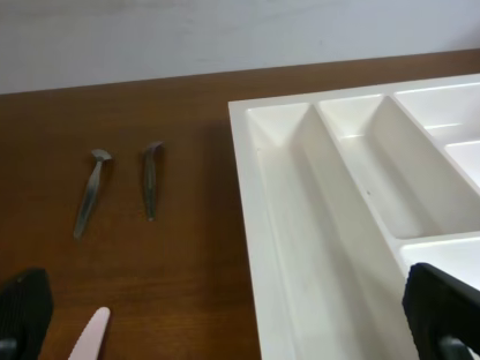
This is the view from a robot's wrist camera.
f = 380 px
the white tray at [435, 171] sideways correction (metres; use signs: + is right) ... +0.176
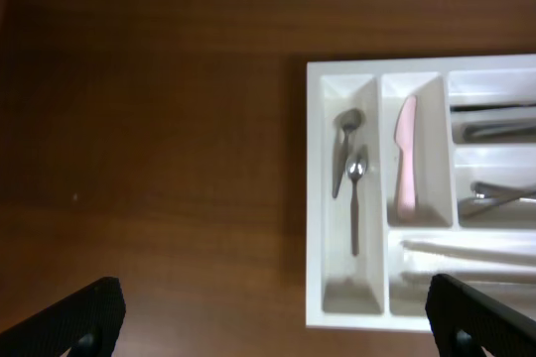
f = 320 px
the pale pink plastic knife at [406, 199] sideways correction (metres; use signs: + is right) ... +0.171
